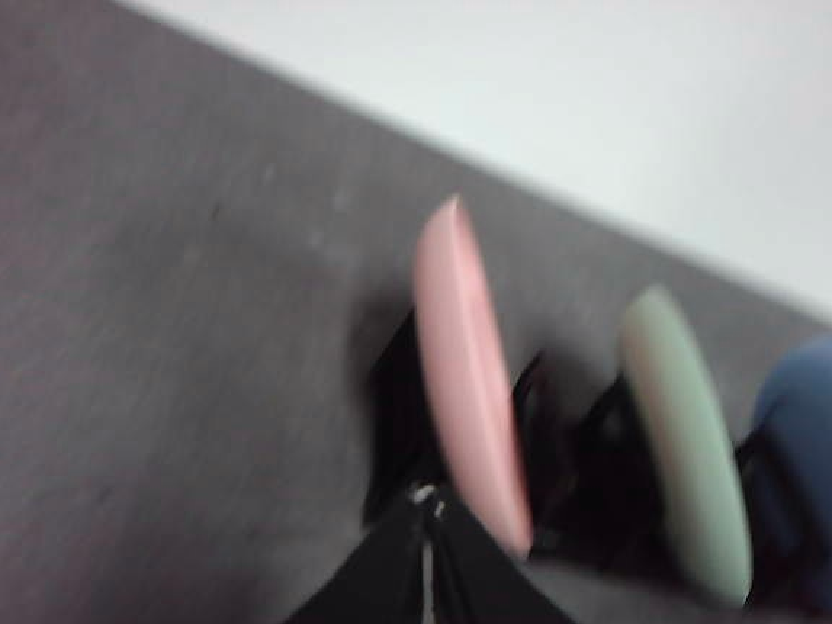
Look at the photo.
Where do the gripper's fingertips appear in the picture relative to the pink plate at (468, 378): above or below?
below
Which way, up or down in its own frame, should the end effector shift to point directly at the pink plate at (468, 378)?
down
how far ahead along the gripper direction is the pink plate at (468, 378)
~15.8 centimeters
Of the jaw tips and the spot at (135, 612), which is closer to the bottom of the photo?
the spot at (135, 612)
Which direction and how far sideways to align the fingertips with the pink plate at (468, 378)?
1.7 centimeters to the right
